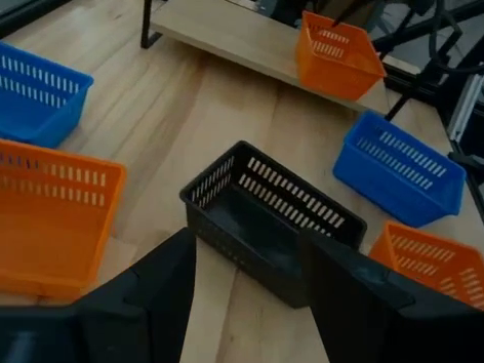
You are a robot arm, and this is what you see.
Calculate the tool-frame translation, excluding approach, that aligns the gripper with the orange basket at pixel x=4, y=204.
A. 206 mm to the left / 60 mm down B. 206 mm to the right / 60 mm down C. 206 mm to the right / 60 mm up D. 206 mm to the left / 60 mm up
A
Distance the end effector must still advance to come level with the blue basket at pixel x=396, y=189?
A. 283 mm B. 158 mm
A
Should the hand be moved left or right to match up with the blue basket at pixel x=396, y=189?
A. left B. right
B
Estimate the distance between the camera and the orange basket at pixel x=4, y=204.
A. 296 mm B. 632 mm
A
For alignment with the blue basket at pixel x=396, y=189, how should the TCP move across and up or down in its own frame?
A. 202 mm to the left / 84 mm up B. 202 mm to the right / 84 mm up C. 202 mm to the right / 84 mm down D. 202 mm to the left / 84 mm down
C
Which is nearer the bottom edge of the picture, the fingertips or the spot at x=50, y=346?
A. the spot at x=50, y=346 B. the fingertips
A
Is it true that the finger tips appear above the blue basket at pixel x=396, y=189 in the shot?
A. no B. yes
A
